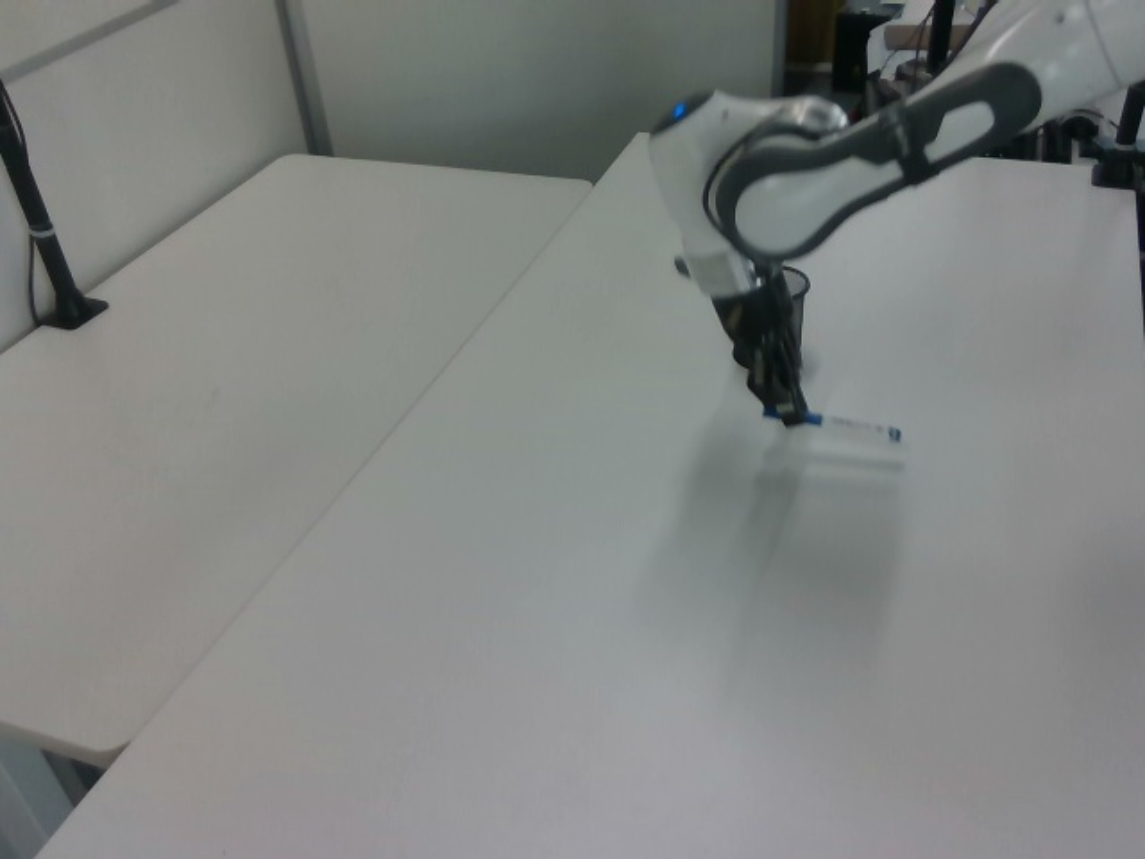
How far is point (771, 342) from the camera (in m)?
1.091
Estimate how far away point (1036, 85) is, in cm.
81.6
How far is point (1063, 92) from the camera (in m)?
0.824
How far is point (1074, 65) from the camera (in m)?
0.812
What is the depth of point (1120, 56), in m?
0.803
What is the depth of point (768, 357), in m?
1.078
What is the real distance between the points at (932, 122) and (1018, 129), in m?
0.065
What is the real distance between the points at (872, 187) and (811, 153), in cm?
5.5
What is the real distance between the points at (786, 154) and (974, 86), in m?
0.146
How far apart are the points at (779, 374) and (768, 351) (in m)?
0.049
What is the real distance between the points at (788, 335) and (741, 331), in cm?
6.5
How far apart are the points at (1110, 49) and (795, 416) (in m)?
0.456
